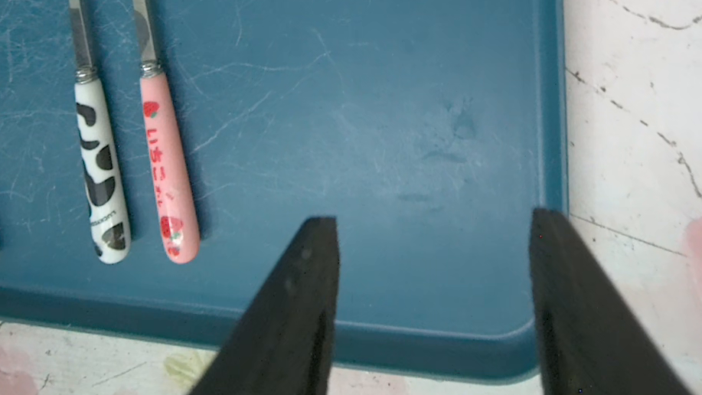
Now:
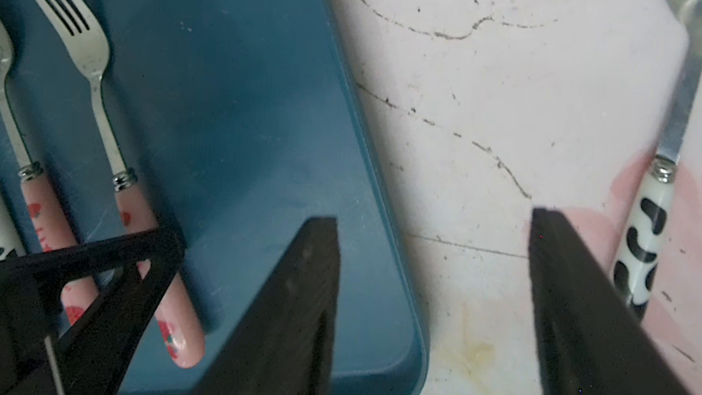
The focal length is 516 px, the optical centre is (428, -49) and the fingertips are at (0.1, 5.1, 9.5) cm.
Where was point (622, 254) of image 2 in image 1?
out of view
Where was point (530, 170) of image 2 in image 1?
out of view
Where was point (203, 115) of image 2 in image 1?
[371, 47]
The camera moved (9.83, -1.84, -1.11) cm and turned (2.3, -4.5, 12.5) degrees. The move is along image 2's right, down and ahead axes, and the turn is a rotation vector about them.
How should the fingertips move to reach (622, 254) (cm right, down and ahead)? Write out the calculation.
Same point in image 1: out of view, so can't triangulate
Estimated depth ~ 17.9 cm
Right of the camera ~ 6.8 cm
Down from the camera ~ 9.9 cm
From the fingertips = (right, down, depth) - fingertips = (6.8, 9.9, 17.9) - (0.1, 5.1, 9.5) = (6.7, 4.8, 8.4) cm
Between the fingers? no
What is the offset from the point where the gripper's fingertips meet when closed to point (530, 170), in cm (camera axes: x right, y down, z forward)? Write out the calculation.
Same point in image 1: out of view, so can't triangulate
Estimated depth ~ 19.2 cm
Right of the camera ~ 3.8 cm
Down from the camera ~ 7.6 cm
From the fingertips = (right, down, depth) - fingertips = (3.8, 7.6, 19.2) - (0.1, 5.1, 9.5) = (3.7, 2.5, 9.7) cm
Between the fingers? no
